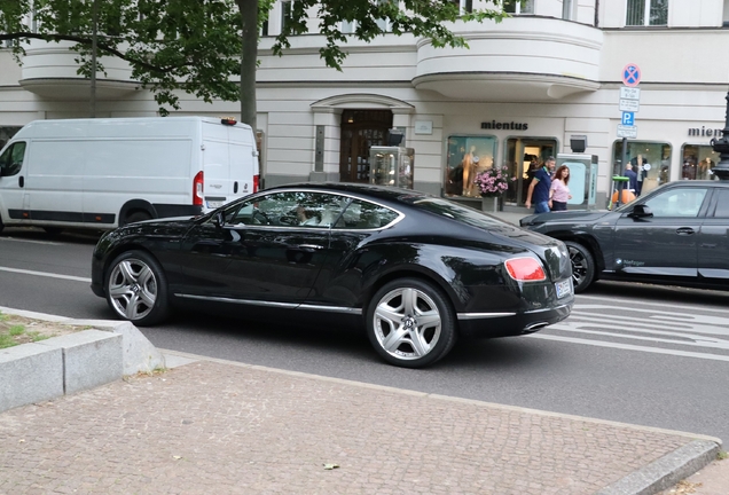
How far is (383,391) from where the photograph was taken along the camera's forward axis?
580 cm

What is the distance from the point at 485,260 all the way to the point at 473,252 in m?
0.12

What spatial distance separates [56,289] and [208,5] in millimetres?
11888

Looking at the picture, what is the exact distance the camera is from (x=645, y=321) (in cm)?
962

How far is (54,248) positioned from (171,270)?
331 inches

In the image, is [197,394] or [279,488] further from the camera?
[197,394]

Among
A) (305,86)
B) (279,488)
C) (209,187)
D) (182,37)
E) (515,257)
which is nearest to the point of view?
(279,488)

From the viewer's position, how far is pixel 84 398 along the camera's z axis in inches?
209

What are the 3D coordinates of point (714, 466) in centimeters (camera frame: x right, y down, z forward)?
(193, 121, 473)

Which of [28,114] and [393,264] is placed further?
[28,114]

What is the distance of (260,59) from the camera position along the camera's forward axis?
88.7 ft

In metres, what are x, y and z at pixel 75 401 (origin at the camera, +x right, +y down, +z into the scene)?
(-1.76, 0.94, 5.22)

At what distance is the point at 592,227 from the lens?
38.1 feet

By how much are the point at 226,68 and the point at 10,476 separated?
19879 millimetres

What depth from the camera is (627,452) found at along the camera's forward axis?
466cm

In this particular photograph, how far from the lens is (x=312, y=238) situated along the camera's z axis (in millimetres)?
7383

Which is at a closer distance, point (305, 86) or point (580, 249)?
point (580, 249)

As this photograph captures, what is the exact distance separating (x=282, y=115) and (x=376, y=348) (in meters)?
20.7

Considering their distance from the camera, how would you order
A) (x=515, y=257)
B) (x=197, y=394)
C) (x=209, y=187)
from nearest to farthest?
(x=197, y=394), (x=515, y=257), (x=209, y=187)

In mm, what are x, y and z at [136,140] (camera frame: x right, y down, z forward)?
(-3914, -1844, 14789)

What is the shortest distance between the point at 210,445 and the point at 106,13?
20.4 metres

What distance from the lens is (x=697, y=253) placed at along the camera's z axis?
1088 cm

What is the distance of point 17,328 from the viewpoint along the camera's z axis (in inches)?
227
